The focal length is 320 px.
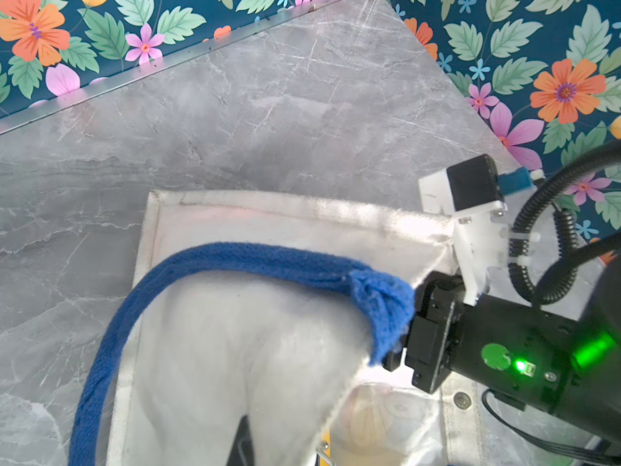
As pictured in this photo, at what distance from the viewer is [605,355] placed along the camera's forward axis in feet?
0.459

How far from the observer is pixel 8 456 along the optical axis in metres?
0.257

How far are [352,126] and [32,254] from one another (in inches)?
18.06

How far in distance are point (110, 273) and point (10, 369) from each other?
131 millimetres

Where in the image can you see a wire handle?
[323,460]

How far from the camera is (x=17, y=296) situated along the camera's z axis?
0.303 metres

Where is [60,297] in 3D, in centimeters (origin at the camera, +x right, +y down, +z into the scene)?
(-28.1, 6.8, 31.5)

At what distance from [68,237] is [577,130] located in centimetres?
72.0

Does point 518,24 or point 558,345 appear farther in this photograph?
point 518,24

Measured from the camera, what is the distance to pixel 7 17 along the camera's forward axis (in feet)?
1.031

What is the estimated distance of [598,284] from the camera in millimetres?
141

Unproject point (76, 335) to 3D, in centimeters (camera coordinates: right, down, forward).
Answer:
(-25.7, 10.5, 30.8)

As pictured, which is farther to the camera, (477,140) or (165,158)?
(477,140)

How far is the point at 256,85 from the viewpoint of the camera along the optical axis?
486 mm

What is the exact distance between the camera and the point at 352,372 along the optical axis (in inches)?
3.30

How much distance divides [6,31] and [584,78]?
2.421ft

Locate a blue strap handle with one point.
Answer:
[103,358]

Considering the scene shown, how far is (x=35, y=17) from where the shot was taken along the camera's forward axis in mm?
332
